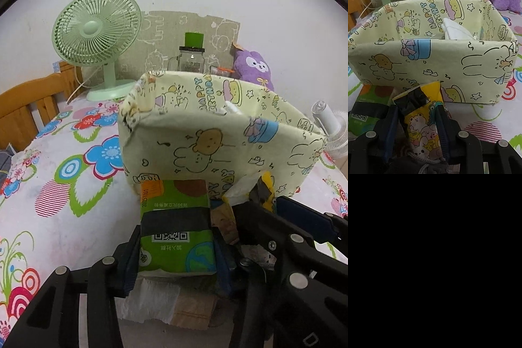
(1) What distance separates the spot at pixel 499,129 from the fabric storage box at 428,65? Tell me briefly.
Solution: Looks like 11.9 cm.
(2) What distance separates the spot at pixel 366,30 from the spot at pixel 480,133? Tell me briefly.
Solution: Looks like 21.0 cm.
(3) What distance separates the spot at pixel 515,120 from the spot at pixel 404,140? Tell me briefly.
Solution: Looks like 14.7 cm.
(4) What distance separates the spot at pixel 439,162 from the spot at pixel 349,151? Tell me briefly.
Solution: Looks like 7.9 cm.
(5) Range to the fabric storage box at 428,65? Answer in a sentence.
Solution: The camera is 12.6 cm from the fabric storage box at 428,65.
